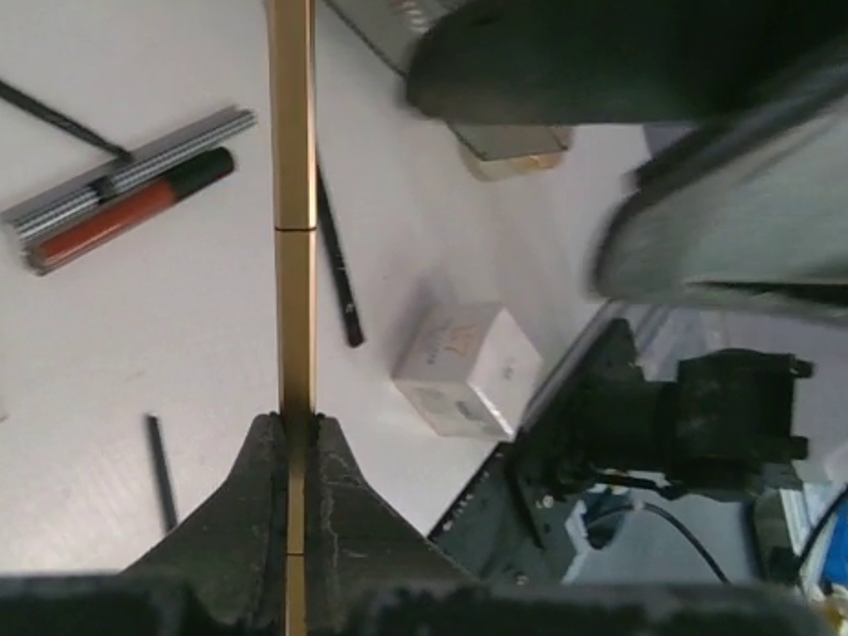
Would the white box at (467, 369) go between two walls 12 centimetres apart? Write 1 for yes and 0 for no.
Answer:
1
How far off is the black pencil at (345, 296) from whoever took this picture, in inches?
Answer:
16.0 inches from the camera.
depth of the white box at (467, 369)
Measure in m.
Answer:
Somewhere near 0.408 metres.
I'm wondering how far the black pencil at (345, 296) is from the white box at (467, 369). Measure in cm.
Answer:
Best guess: 7.4 centimetres.
